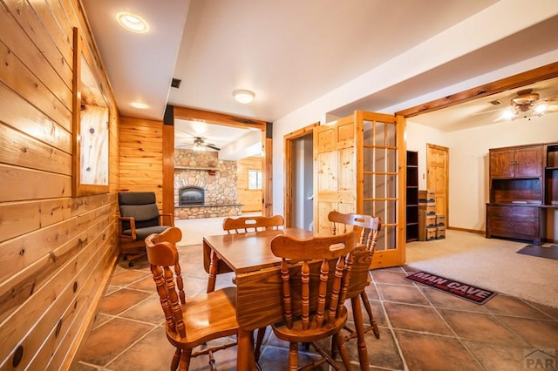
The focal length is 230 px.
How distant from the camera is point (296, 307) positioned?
3.44 ft

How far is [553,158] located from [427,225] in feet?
8.48

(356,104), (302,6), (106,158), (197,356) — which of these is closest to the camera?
(197,356)

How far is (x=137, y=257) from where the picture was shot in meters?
3.22

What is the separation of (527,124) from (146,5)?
687cm

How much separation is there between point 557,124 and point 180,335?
6969 mm

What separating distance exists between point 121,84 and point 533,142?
7.37 meters

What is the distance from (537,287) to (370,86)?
286 centimetres

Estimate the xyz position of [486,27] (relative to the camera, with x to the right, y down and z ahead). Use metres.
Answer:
(1.71, -1.31, 1.86)

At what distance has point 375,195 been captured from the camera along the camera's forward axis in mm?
3053

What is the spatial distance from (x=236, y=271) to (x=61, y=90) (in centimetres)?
135

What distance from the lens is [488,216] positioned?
4.86 meters

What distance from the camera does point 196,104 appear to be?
12.7 feet

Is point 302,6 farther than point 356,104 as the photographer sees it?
No

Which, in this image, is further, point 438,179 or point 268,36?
point 438,179

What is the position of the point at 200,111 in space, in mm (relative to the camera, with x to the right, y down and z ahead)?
(-1458, -1362, 4160)

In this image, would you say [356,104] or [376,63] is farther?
[356,104]

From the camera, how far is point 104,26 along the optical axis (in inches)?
67.7

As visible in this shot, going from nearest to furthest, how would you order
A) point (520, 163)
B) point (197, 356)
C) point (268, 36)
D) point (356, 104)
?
point (197, 356)
point (268, 36)
point (356, 104)
point (520, 163)

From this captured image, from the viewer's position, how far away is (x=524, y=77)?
2006mm

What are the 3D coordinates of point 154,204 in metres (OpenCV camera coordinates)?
(-2.09, 0.31, 3.78)

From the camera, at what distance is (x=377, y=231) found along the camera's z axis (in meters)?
1.44

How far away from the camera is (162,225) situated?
377 centimetres
